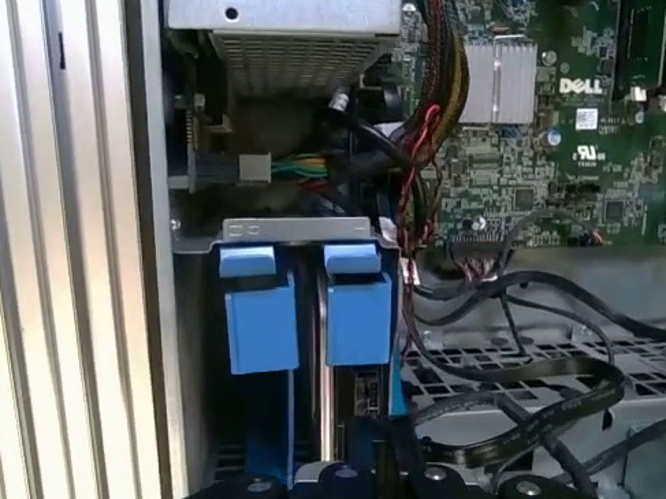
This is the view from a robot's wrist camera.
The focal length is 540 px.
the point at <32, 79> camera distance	28.9 cm.
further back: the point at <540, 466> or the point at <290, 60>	The point at <540, 466>.
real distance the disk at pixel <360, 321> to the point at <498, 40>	20.2 cm.
